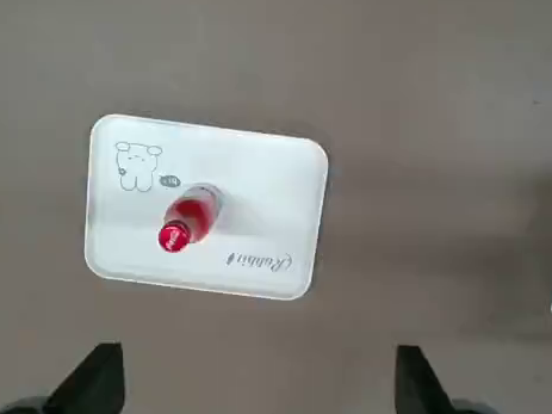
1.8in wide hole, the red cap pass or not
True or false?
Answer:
True
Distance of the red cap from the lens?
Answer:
Around 17.3in.
